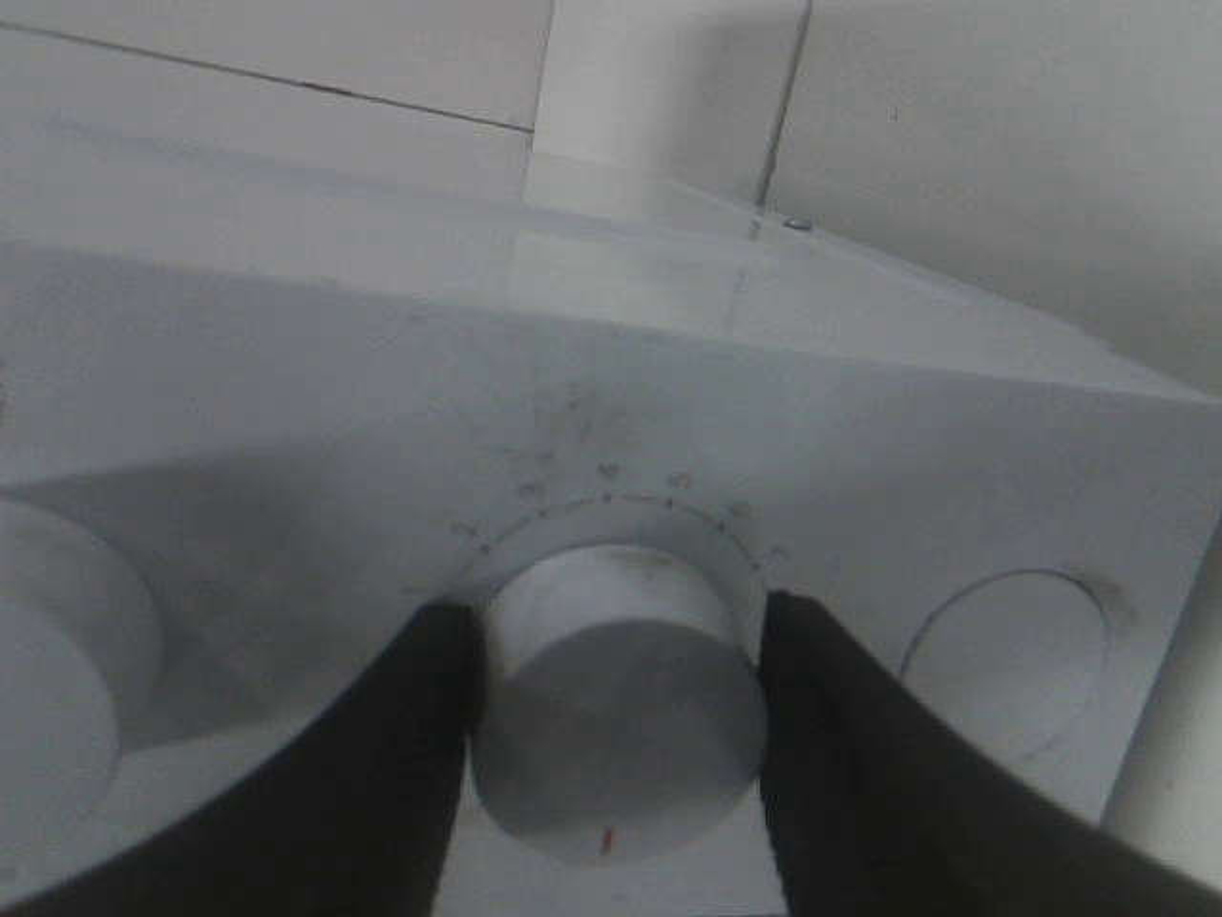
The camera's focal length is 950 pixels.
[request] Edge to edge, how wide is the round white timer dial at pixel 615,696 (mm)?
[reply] 33 mm
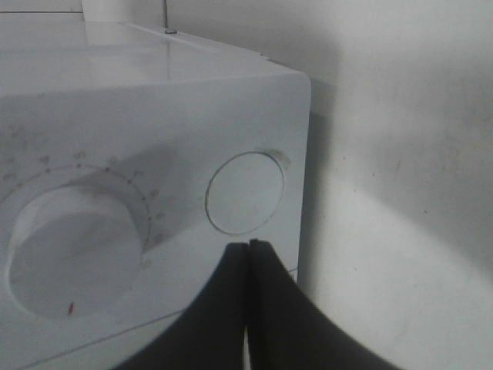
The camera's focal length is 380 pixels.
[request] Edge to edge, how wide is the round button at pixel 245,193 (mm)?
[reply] 36 mm
